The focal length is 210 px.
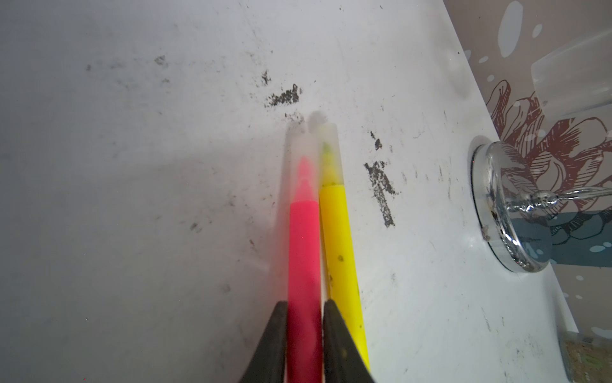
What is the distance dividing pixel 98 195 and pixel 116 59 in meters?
0.054

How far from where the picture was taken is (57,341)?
0.067 m

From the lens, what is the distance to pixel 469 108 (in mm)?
279

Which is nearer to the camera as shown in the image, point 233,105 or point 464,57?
point 233,105

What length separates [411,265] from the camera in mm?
158

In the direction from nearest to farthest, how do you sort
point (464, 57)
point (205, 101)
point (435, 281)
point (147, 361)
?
point (147, 361) < point (205, 101) < point (435, 281) < point (464, 57)

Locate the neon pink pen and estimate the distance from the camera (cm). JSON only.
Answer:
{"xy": [303, 248], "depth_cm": 10.1}

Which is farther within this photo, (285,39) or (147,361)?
(285,39)

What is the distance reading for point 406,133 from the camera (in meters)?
0.192

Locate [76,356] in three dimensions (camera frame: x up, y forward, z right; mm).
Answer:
(-50, 68, -72)

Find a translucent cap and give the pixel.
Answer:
(303, 149)

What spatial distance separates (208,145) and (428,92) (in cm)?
23.4

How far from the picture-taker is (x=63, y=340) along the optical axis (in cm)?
6.8

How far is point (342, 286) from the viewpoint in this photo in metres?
0.109

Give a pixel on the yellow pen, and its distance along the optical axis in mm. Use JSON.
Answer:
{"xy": [338, 232], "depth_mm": 116}

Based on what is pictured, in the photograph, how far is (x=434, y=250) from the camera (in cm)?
17.7

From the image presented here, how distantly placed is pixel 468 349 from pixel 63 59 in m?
0.294

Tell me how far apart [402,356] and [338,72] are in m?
0.186

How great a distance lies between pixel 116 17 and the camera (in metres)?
0.094

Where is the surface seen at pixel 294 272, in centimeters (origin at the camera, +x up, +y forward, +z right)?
(-3.6, 9.8, -0.5)
